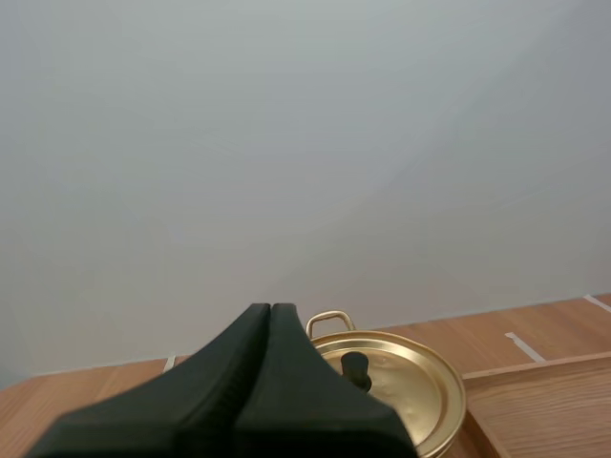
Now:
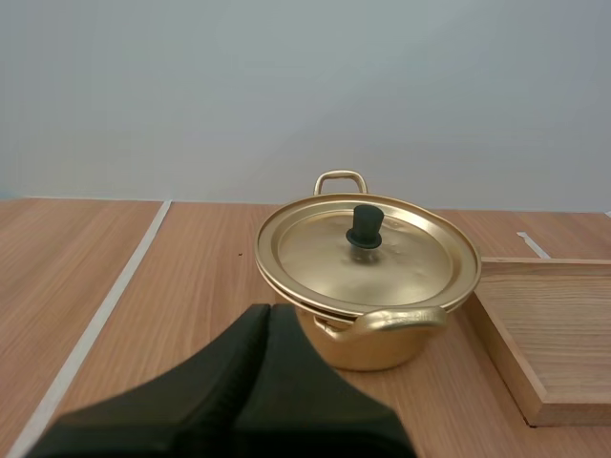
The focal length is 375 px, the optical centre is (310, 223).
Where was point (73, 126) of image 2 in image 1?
[82, 303]
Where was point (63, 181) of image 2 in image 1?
[72, 354]
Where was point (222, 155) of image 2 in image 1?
[219, 306]
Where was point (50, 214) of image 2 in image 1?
[59, 390]
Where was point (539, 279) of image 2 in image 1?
[534, 385]
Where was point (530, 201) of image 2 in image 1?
[511, 299]
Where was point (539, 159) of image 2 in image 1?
[507, 261]
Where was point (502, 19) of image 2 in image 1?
[439, 159]
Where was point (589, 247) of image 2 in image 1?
[576, 339]
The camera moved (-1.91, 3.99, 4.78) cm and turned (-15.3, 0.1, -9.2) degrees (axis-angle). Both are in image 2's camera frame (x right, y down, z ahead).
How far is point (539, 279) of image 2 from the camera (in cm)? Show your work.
In image 1: (534, 385)
Lens distortion: small
With the camera's turn undone = (534, 385) rotated by (15.3, -0.1, 9.2) degrees = (496, 306)
Parallax in x = 496 − 539 = -43 px
Pixels from centre = 496 − 310 = 186 px
Depth = (focal length × move right − pixels from centre × move ahead) ÷ parallax = (375 × (-1.91) − 186 × 4.78) ÷ (-43) = (-716.25 − 889.08) ÷ (-43) = -1605.33 ÷ (-43) = 37.3 cm
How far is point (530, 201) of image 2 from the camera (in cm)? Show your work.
In image 1: (511, 299)
Lens distortion: small
With the camera's turn undone = (511, 299) rotated by (15.3, -0.1, 9.2) degrees = (498, 228)
Parallax in x = 498 − 530 = -32 px
Pixels from centre = 498 − 310 = 188 px
Depth = (focal length × move right − pixels from centre × move ahead) ÷ parallax = (375 × (-1.91) − 188 × 4.78) ÷ (-32) = (-716.25 − 898.64) ÷ (-32) = -1614.89 ÷ (-32) = 50.5 cm
